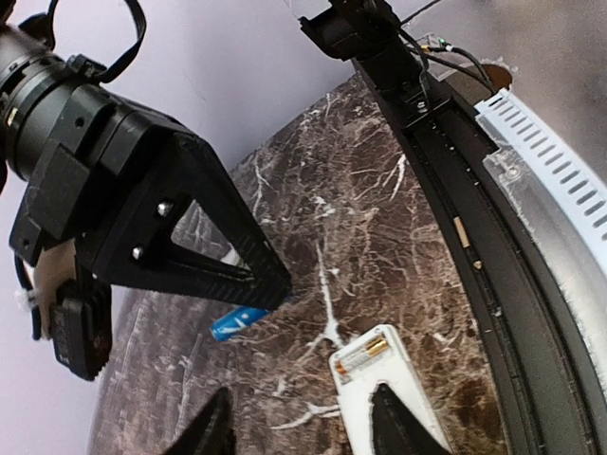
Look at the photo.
Judging by eye, the point at (414, 39) is 425 mm from the camera.
The depth of the point at (503, 17) is 305 mm.
Measured in 3D, the distance from the point at (248, 89) to the point at (155, 428) is 605 mm.
The z-distance from the camera to the point at (563, 94) is 201 mm.
Along the camera's viewing axis, the point at (248, 89) is 603 mm out.
Depth comparison of the point at (420, 28) and the point at (155, 428): the farther is the point at (420, 28).
The vector from the point at (420, 28) to the point at (503, 17) has a length of 152 mm.
